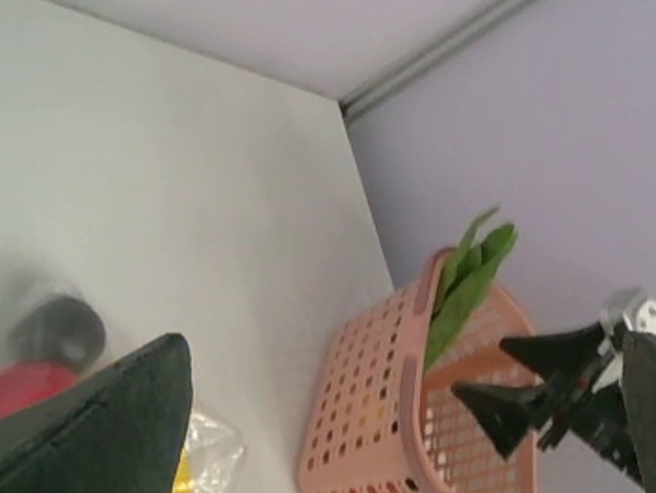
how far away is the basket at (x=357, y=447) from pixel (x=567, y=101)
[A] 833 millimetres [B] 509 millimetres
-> [B] 509 millimetres
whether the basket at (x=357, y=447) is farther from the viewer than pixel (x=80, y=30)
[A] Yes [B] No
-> [B] No
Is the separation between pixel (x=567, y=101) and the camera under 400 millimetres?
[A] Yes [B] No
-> [B] No
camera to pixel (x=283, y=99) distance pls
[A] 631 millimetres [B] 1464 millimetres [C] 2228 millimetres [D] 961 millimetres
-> [D] 961 millimetres
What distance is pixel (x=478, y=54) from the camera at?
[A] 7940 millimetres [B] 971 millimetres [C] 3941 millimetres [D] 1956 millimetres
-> [B] 971 millimetres
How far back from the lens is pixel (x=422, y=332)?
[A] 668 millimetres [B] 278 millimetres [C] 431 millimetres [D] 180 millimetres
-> [A] 668 millimetres
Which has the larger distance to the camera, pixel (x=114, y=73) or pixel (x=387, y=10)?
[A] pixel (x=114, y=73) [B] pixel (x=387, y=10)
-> [B] pixel (x=387, y=10)
